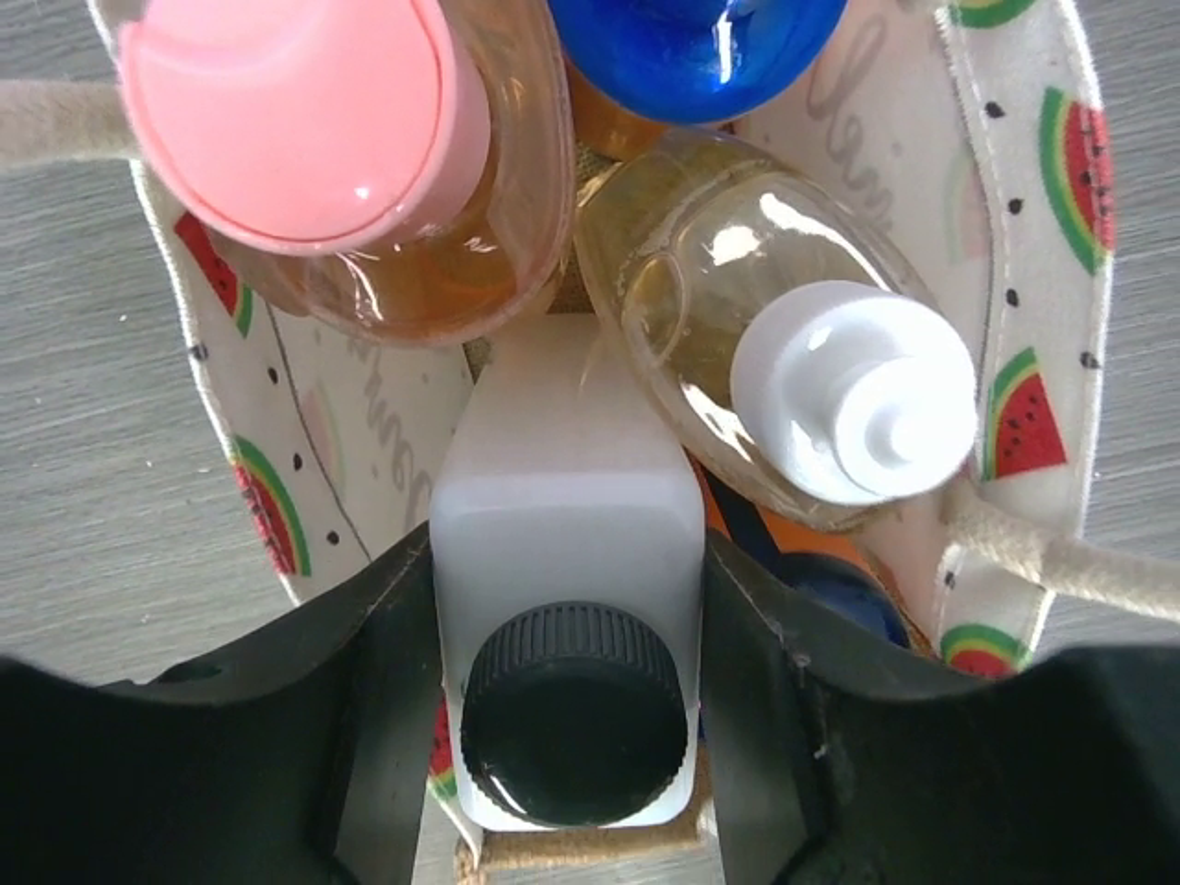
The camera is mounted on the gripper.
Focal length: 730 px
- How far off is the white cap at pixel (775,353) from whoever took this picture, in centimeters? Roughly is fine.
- Approximately 10 centimeters
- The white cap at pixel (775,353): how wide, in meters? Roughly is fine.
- Approximately 0.03 meters
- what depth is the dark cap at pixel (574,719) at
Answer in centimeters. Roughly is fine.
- Approximately 11 centimeters
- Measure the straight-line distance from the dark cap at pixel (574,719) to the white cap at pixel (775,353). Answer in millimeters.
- Approximately 61 millimeters
